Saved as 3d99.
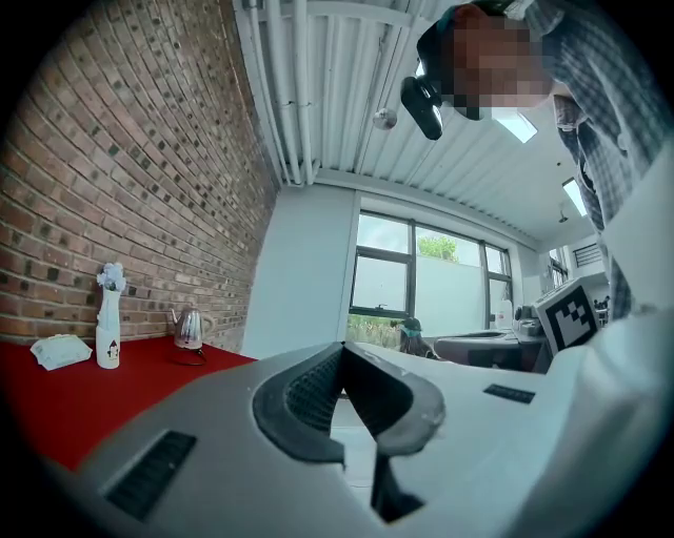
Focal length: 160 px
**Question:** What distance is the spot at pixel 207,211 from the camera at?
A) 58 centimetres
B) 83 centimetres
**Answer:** B

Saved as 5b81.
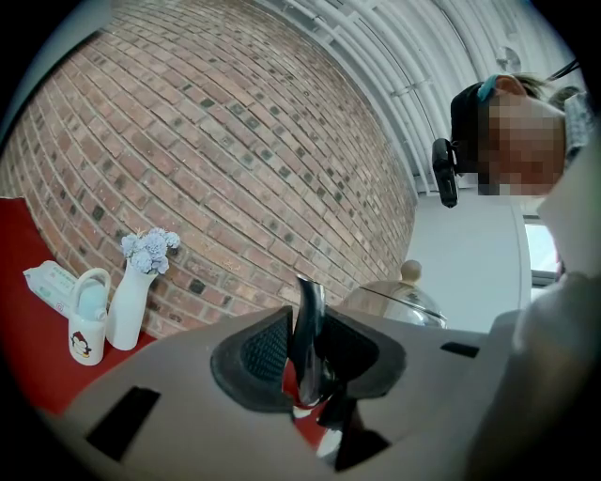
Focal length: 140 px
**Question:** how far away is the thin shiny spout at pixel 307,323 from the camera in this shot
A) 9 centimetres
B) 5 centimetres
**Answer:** A

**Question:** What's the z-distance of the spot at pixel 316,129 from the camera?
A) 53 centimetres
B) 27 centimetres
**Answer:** A

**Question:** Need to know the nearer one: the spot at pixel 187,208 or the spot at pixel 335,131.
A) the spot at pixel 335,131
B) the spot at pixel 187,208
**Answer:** B

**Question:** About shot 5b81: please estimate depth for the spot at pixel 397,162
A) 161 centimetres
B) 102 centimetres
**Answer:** B

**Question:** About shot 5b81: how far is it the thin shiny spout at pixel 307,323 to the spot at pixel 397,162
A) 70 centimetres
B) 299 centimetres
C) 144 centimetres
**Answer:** C

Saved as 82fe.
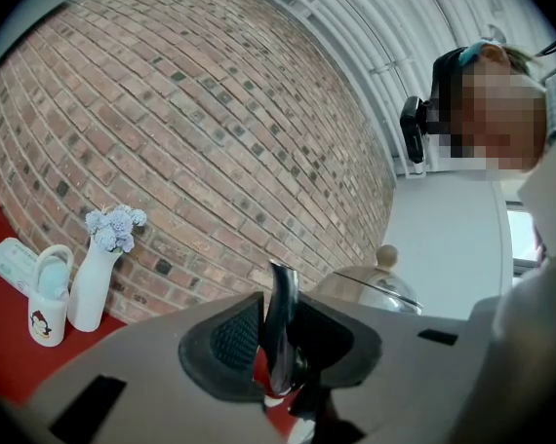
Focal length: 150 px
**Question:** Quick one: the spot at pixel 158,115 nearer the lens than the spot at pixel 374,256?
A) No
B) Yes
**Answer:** B

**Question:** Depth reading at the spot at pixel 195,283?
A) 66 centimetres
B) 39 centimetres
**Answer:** B

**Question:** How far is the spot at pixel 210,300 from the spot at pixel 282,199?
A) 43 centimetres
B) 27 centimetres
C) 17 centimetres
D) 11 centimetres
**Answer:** A

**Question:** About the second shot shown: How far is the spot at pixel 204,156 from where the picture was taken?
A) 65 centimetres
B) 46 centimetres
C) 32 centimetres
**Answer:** C

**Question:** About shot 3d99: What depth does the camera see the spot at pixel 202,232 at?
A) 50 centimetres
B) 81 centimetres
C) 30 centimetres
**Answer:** B

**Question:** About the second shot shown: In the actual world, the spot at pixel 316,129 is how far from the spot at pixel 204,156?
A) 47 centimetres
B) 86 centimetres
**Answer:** A

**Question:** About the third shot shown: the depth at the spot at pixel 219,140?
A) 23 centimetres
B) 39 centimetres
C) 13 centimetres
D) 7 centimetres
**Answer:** B

